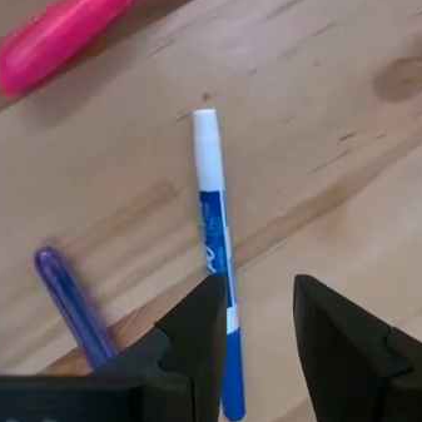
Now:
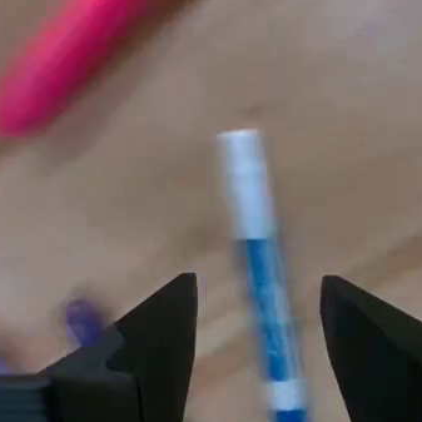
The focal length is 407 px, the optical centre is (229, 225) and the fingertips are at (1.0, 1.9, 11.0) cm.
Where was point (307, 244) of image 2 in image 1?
[244, 198]
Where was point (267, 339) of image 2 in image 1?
[217, 272]
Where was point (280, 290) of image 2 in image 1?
[227, 233]
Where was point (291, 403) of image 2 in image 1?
[231, 329]
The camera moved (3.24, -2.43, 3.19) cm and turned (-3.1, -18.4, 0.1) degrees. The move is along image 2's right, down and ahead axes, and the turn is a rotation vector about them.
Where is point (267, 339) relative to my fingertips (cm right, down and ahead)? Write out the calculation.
Match in image 1: (217, 272)
Lens distortion: small
Corrected for the turn = (217, 272) rotated by (3.1, 18.4, -0.1) degrees = (351, 251)
Disparity in y = 251 − 339 = -88 px
Pixels from centre = 251 − 225 = 26 px
Depth = (focal length × move down − pixels from centre × move ahead) ÷ disparity = (407 × (-2.43) − 26 × 3.19) ÷ (-88) = (-989.01 − 82.94) ÷ (-88) = -1071.95 ÷ (-88) = 12.2 cm
Right of the camera = (x − centre x) × depth ÷ focal length = (267 − 229) × 12.2 ÷ 407 = 1.1 cm
Down from the camera = (y − centre y) × depth ÷ focal length = (339 − 225) × 12.2 ÷ 407 = 3.4 cm
From the fingertips = (right, down, depth) − fingertips = (1.1, 3.4, 12.2) − (1.0, 1.9, 11.0) = (0.1, 1.5, 1.2) cm
Between the fingers? no
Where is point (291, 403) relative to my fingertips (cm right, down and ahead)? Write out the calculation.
Match in image 1: (231, 329)
Lens distortion: small
Corrected for the turn = (231, 329) rotated by (3.1, 18.4, -0.1) degrees = (366, 311)
Disparity in y = 311 − 403 = -92 px
Pixels from centre = 311 − 225 = 86 px
Depth = (focal length × move down − pixels from centre × move ahead) ÷ disparity = (407 × (-2.43) − 86 × 3.19) ÷ (-92) = (-989.01 − 274.34) ÷ (-92) = -1263.35 ÷ (-92) = 13.7 cm
Right of the camera = (x − centre x) × depth ÷ focal length = (291 − 229) × 13.7 ÷ 407 = 2.1 cm
Down from the camera = (y − centre y) × depth ÷ focal length = (403 − 225) × 13.7 ÷ 407 = 6.0 cm
From the fingertips = (right, down, depth) − fingertips = (2.1, 6.0, 13.7) − (1.0, 1.9, 11.0) = (1.1, 4.1, 2.7) cm
Between the fingers? no
